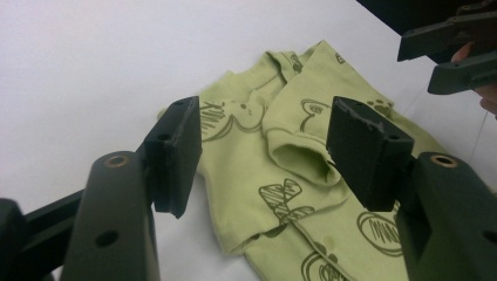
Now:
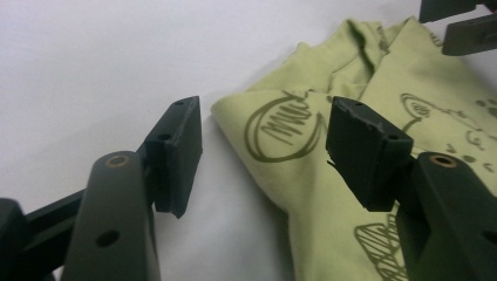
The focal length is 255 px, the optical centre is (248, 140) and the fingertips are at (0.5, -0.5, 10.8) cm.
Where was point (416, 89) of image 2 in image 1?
[316, 95]
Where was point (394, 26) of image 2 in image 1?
[308, 51]
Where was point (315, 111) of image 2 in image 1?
[229, 114]
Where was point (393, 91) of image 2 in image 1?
[296, 98]
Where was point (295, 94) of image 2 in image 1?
[215, 103]
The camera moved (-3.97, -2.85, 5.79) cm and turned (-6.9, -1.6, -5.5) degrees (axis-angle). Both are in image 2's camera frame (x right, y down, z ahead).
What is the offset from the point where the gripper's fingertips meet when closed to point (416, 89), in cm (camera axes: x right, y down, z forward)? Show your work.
In image 1: (316, 95)
Lens distortion: small
With the camera's turn undone = (316, 95) rotated by (6.9, 1.6, 5.5) degrees = (331, 69)
Shift in x = 331 − 416 = -85 px
Pixels from centre = 331 − 248 = 83 px
Depth = (focal length × move right − pixels from centre × move ahead) ÷ shift = (255 × (-3.97) − 83 × 5.79) ÷ (-85) = (-1012.35 − 480.57) ÷ (-85) = -1492.92 ÷ (-85) = 17.6 cm
Right of the camera ≈ 11.8 cm
Down from the camera ≈ -3.5 cm
Offset = (right, down, depth) − fingertips = (11.8, -3.5, 17.6) − (0.5, -0.5, 10.8) = (11.3, -3.0, 6.8) cm
Is that point where the fingertips would close? no
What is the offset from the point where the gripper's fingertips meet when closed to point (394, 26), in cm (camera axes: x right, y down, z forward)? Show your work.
In image 1: (308, 51)
Lens distortion: small
With the camera's turn undone = (308, 51) rotated by (6.9, 1.6, 5.5) degrees = (329, 21)
Shift in x = 329 − 394 = -65 px
Pixels from centre = 329 − 248 = 81 px
Depth = (focal length × move right − pixels from centre × move ahead) ÷ shift = (255 × (-3.97) − 81 × 5.79) ÷ (-65) = (-1012.35 − 468.99) ÷ (-65) = -1481.34 ÷ (-65) = 22.8 cm
Right of the camera ≈ 13.2 cm
Down from the camera ≈ -10.3 cm
Offset = (right, down, depth) − fingertips = (13.2, -10.3, 22.8) − (0.5, -0.5, 10.8) = (12.7, -9.8, 12.0) cm
Is that point where the fingertips would close? no
